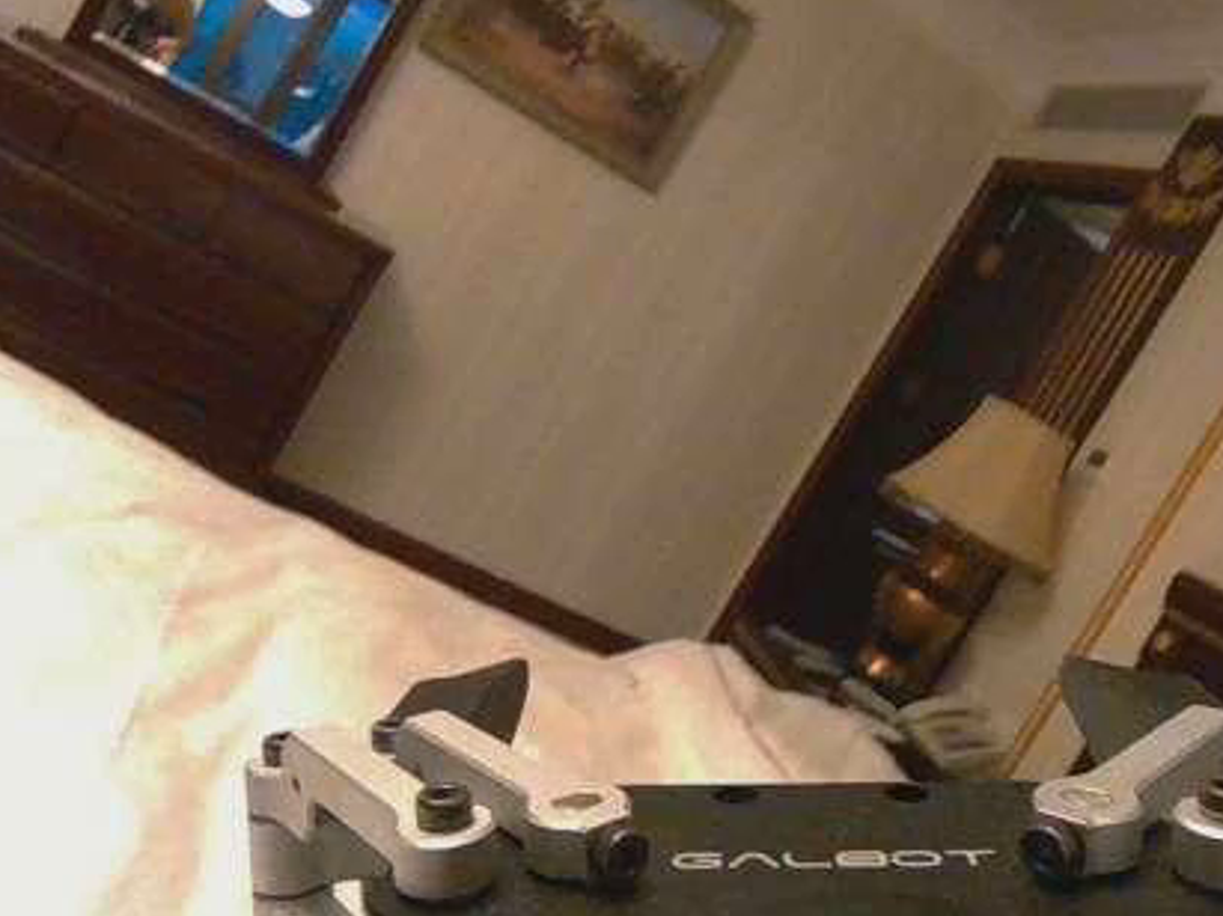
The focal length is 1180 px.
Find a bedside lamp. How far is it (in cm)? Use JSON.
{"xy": [989, 480], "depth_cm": 253.6}
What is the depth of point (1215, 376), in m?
2.550
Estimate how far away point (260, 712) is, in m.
1.031
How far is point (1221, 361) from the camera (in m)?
2.552
